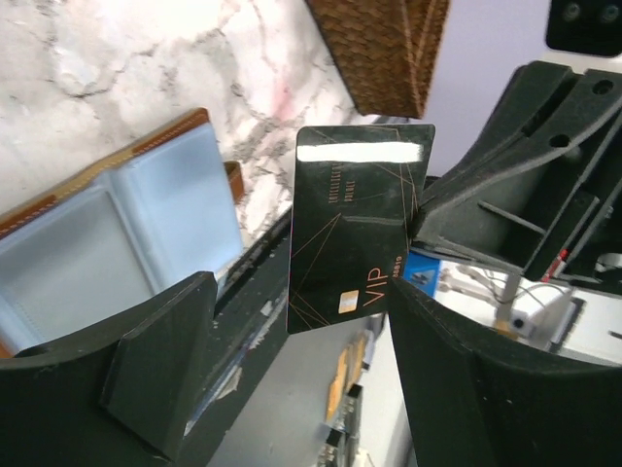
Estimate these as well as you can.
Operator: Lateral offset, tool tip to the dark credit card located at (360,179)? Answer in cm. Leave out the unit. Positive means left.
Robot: -2.3
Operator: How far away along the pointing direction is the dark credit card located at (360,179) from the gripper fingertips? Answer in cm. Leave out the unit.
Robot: 1.9
